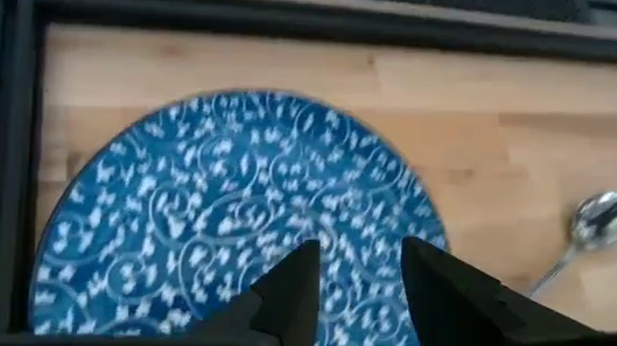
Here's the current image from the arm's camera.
Counting only the direction the gripper points, the spoon is ahead of the jaw tips by 0.17 metres.
From the hand's current position, the spoon is to the right.
